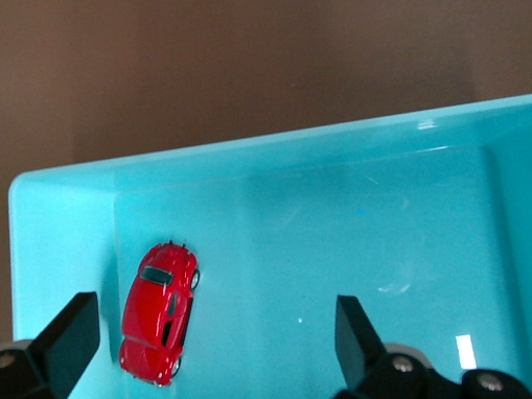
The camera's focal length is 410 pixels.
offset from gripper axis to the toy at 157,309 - Left 4.6 cm; down 4.9 cm
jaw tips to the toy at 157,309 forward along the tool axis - 9.1 cm
